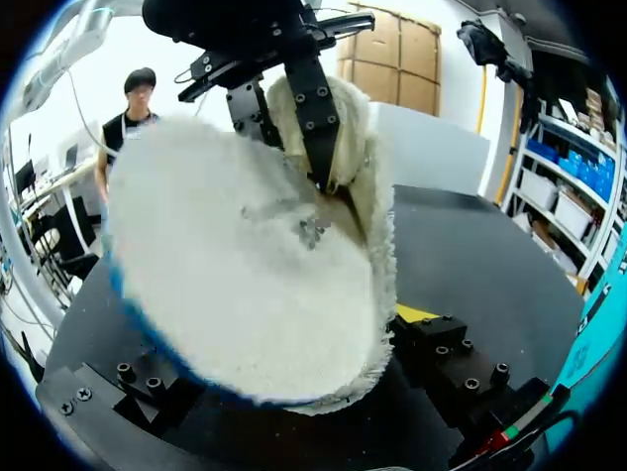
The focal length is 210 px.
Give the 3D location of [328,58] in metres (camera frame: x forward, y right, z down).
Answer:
(1.081, 0.102, -1.240)

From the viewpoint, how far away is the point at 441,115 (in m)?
1.255

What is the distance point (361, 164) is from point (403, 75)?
1.591 meters

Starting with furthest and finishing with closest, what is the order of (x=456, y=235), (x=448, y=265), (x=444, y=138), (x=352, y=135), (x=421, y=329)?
(x=444, y=138), (x=456, y=235), (x=448, y=265), (x=352, y=135), (x=421, y=329)

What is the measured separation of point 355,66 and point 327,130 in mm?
1446

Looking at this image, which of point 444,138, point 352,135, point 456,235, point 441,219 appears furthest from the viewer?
point 444,138

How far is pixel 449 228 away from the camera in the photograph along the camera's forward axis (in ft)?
0.777

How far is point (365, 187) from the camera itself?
104mm

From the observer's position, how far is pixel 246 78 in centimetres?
9.6

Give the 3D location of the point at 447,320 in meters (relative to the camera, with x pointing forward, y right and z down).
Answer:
(0.072, 0.057, 0.037)

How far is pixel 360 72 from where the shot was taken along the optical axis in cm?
106.9

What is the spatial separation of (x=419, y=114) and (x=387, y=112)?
2.40 inches

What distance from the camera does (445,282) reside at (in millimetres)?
155

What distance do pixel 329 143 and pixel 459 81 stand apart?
1998 mm

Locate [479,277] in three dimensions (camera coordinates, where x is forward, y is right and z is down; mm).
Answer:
(158, 166, 42)

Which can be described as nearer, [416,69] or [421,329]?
[421,329]

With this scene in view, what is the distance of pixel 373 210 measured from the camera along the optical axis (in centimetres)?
9.7

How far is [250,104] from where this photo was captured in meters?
0.106

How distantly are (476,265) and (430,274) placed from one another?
0.238 feet

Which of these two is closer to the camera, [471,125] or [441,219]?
[441,219]

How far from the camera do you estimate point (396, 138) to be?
311 millimetres

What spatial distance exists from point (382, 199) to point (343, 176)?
0.027m
